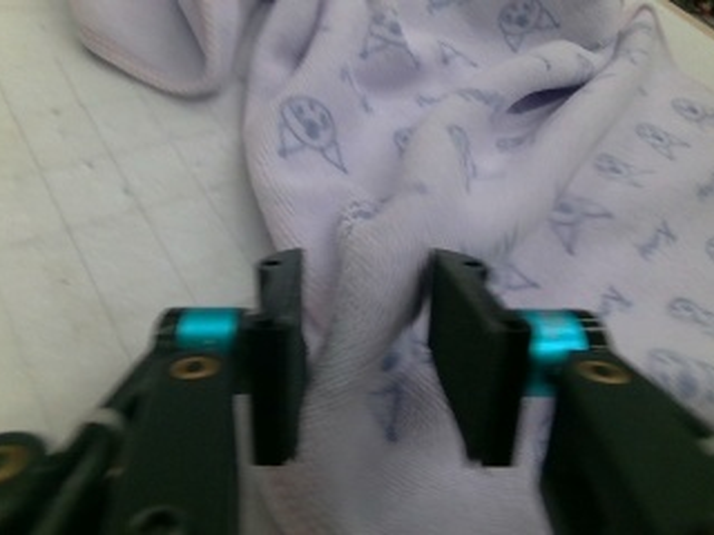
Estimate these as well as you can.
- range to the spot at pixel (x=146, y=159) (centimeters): 14.6
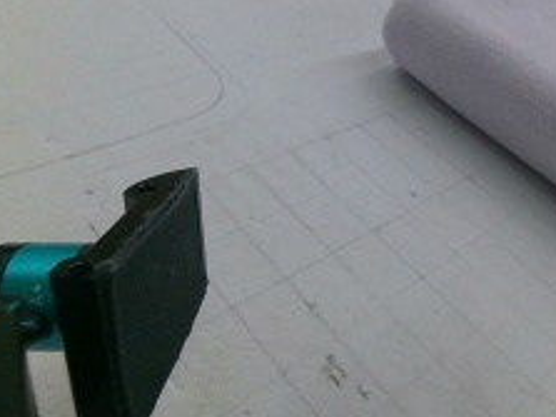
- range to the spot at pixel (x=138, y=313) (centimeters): 7.5
